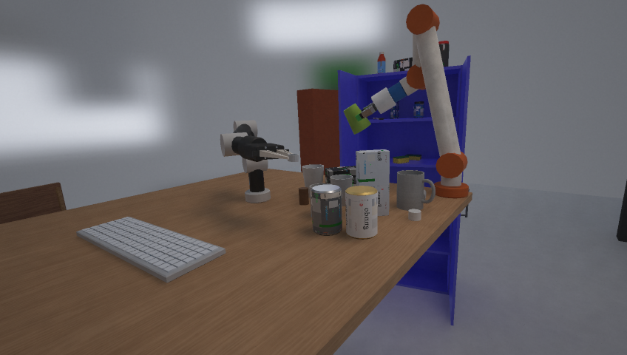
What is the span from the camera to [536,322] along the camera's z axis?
1658 millimetres

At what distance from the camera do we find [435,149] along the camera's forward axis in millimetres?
2021

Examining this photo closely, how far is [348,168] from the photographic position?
3.253ft

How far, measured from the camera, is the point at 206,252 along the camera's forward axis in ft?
1.937

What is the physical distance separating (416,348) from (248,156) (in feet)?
4.651

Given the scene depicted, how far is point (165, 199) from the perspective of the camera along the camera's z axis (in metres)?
1.082

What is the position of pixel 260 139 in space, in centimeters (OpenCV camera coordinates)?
(-14.0, -10.1, 76.4)

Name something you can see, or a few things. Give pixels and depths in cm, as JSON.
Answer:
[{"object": "box", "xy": [375, 174], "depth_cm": 77.8}, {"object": "cylinder", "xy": [303, 196], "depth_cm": 92.6}, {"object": "mug", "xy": [412, 190], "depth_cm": 82.1}, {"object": "cup", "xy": [353, 120], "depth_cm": 109.5}]

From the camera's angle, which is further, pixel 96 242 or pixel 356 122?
pixel 356 122

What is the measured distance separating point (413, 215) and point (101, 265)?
28.27 inches

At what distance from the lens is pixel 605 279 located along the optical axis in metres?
2.024

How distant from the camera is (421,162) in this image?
191.7cm

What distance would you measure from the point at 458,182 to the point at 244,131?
2.351 ft

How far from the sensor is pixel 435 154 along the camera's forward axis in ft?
6.647

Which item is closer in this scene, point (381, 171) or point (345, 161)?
point (381, 171)

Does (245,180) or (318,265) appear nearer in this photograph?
(318,265)

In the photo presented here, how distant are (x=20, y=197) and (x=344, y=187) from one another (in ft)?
6.917

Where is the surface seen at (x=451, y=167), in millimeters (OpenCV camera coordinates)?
(440, -32, 921)
